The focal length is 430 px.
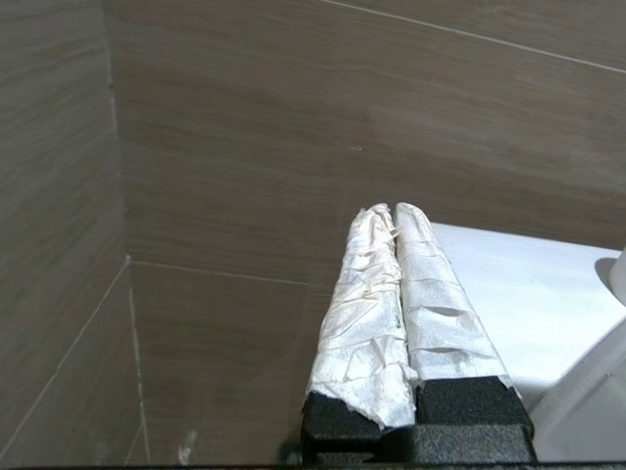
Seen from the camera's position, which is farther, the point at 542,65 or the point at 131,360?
the point at 131,360

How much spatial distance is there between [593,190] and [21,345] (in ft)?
2.030

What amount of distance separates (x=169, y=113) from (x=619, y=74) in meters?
0.487

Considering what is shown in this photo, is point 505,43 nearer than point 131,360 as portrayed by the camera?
Yes

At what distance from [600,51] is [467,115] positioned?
0.149m

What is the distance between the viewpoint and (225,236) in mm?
537

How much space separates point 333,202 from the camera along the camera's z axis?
0.498 metres

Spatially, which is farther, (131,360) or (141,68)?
(131,360)

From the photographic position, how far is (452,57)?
0.427m

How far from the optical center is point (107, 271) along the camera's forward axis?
0.538 m

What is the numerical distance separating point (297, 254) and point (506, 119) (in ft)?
0.948

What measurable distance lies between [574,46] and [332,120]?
264 millimetres

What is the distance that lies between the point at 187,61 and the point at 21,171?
0.186 meters

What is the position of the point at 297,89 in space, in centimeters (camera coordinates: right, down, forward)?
(-1.5, -15.4, 45.1)

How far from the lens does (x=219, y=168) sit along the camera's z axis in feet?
1.611

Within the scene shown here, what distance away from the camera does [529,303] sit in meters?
0.305

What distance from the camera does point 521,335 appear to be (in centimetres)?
27.1

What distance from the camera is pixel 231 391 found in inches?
25.54

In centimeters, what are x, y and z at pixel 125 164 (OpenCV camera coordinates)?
(-21.2, -8.0, 50.4)

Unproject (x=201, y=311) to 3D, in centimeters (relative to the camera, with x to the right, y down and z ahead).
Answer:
(-14.9, 10.4, 59.2)

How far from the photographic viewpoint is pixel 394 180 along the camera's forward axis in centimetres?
48.3
